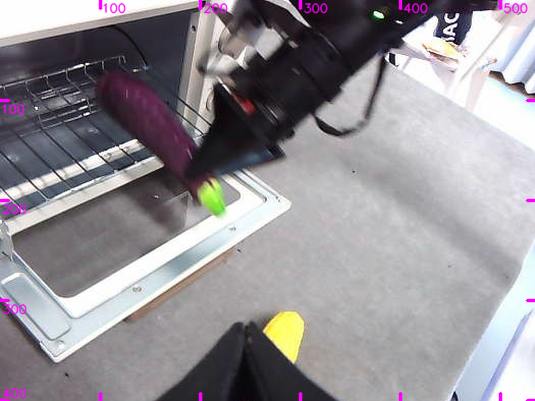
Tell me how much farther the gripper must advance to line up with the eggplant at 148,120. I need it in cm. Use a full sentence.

The forward offset of the eggplant at 148,120 from the gripper's fingertips along the tool axis is 34.1 cm.

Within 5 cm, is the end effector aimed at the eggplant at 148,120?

nope

